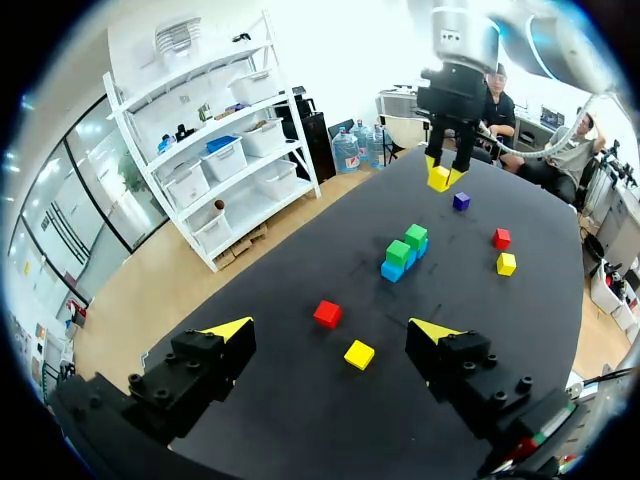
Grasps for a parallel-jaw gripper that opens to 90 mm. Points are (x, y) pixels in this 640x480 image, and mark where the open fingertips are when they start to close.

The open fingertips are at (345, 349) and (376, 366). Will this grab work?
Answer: Yes

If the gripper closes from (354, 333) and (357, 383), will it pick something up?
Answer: Yes

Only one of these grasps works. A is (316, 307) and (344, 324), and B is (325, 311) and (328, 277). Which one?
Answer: A

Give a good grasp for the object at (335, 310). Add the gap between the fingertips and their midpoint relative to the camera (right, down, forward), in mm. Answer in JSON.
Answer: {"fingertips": [[328, 300], [332, 334]], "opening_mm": 63, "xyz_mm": [2, 116, 323]}

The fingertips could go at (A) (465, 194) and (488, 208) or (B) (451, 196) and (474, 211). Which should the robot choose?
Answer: B

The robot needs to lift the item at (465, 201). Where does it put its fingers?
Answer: [[451, 197], [468, 213]]

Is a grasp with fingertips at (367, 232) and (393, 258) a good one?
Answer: No

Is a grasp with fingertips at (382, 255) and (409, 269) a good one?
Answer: Yes

